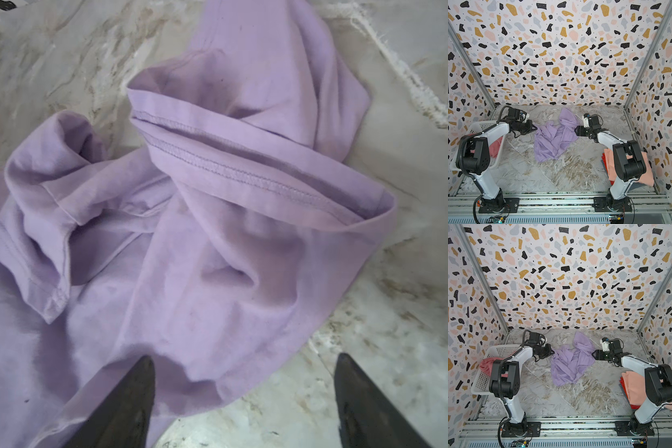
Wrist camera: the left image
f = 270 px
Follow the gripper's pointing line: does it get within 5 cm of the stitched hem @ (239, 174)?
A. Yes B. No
A

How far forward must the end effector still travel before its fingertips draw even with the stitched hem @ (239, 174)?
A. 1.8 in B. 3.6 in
B

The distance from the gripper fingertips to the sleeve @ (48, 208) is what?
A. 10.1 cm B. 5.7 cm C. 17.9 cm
C

